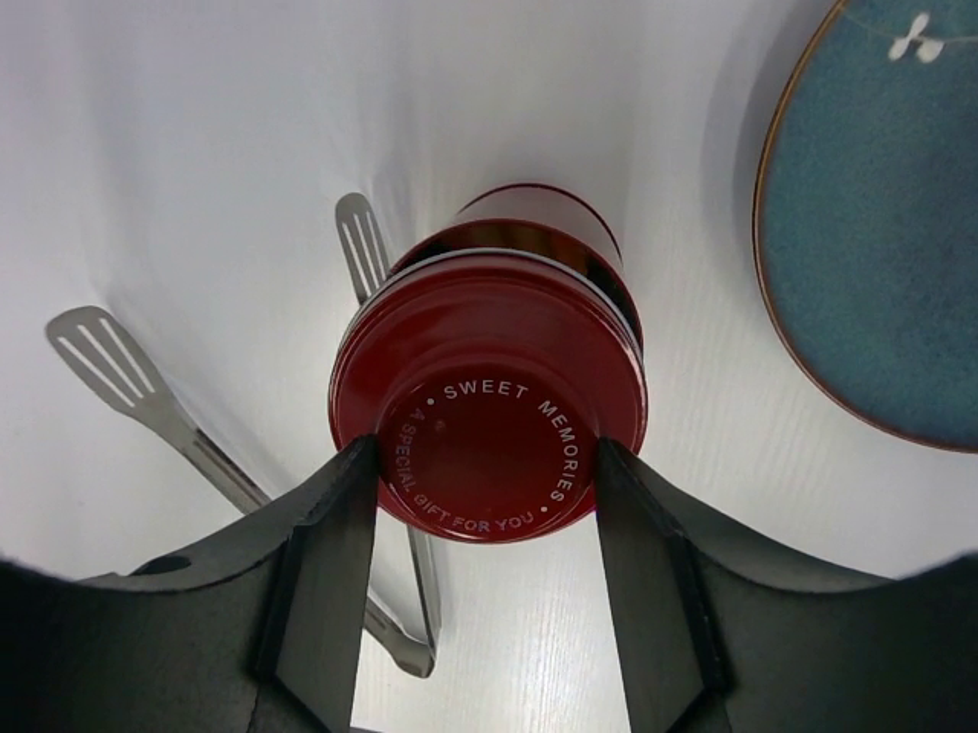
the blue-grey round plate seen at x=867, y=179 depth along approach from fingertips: 123 mm
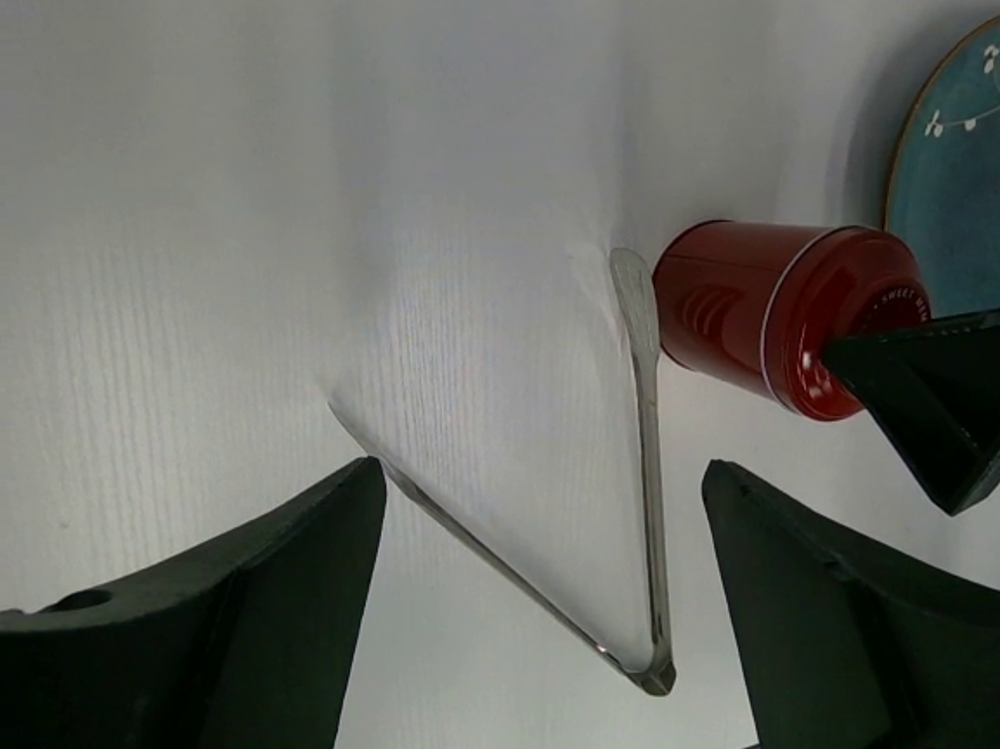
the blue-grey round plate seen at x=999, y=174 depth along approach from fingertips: 305 mm
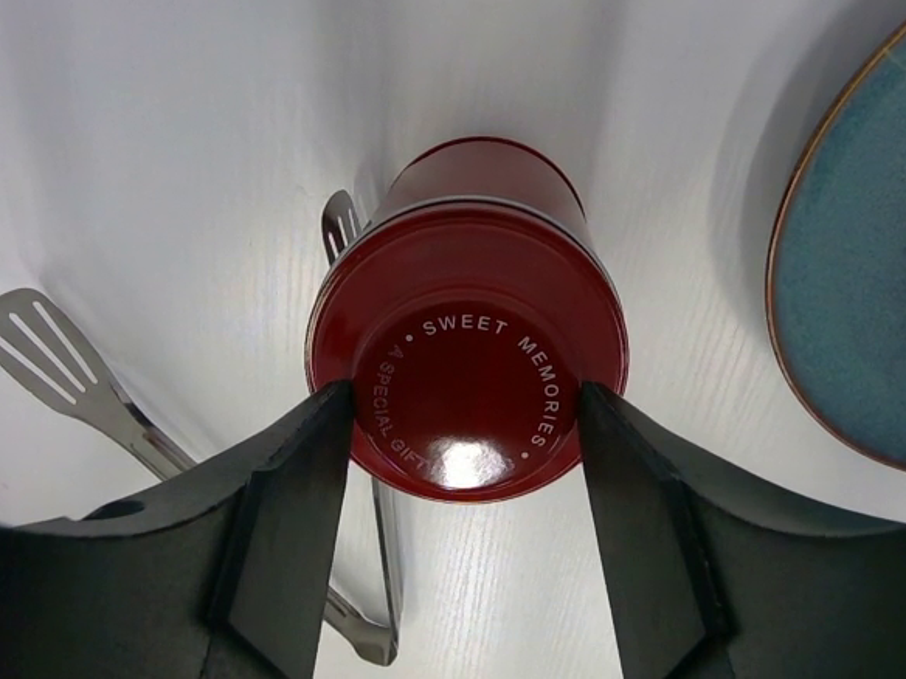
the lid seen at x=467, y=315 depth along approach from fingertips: 6 mm
